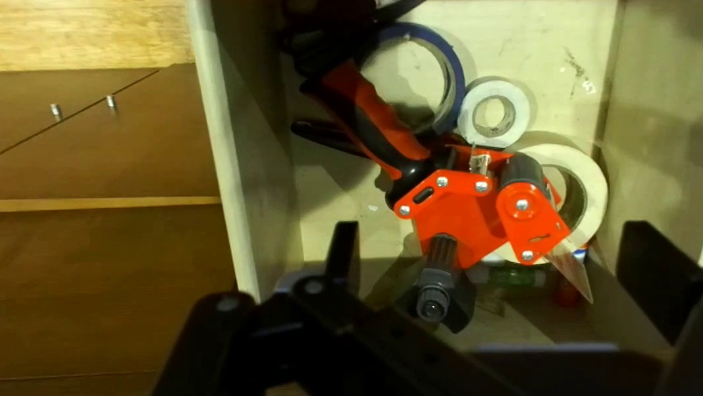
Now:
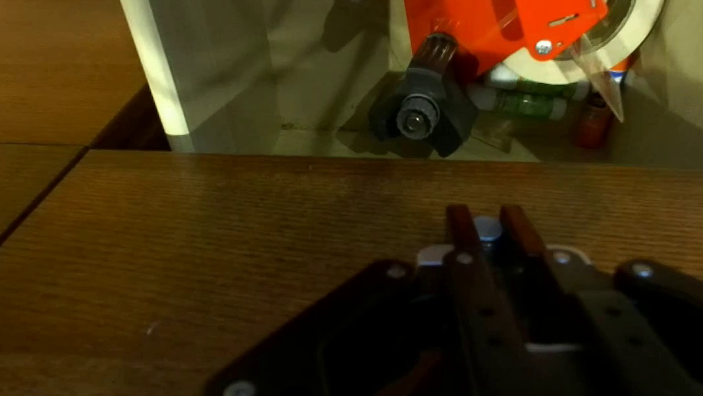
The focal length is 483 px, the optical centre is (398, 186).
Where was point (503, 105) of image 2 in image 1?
[495, 278]
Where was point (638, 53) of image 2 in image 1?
[594, 237]
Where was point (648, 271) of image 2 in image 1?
on the gripper
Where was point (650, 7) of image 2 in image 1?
[598, 208]
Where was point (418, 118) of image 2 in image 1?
[434, 306]
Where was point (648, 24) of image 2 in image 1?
[599, 219]
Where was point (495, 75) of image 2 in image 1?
[487, 258]
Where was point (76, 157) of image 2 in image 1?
hidden
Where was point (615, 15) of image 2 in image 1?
[572, 211]
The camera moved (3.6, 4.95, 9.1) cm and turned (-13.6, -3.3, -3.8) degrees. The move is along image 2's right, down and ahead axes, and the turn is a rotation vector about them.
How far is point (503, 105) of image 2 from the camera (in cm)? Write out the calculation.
Match in image 1: (495, 278)
Lens distortion: small
With the camera's turn undone = (495, 278) rotated by (13.6, 3.3, 3.8) degrees = (520, 170)
Parallax in y = 170 - 105 = 65 px
Pixels from centre = 170 - 186 = -16 px
Depth = (focal length × move down - pixels from centre × move ahead) / parallax = (483 × 4.95 - (-16) × 9.1) / 65 = (2390.85 - (-145.6)) / 65 = 2536.45 / 65 = 39.0 cm
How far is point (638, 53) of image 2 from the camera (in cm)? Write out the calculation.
Match in image 1: (594, 237)
Lens distortion: small
With the camera's turn undone = (594, 237) rotated by (13.6, 3.3, 3.8) degrees = (627, 136)
Parallax in y = 136 - 53 = 83 px
Pixels from centre = 136 - 186 = -50 px
Depth = (focal length × move down - pixels from centre × move ahead) / parallax = (483 × 4.95 - (-50) × 9.1) / 83 = (2390.85 - (-455)) / 83 = 2845.85 / 83 = 34.3 cm
